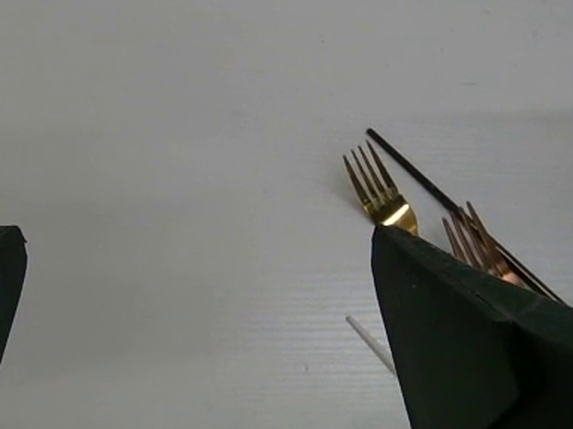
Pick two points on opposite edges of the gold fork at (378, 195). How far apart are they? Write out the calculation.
Physical span: about 2.2 cm
Edges: (362, 206), (393, 186)
Span in pixels = sqrt((393 - 362)^2 + (206 - 186)^2) = 37 px
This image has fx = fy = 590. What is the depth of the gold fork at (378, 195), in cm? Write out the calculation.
Depth = focal length * physical span / span in pixels = 590 * 2.2 / 37 = 35.1 cm
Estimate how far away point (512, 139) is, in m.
0.352
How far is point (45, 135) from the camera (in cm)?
35.0
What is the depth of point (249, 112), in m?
0.359
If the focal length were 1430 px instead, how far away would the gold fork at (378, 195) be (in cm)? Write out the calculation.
Depth = focal length * physical span / span in pixels = 1430 * 2.2 / 37 = 85.0 cm
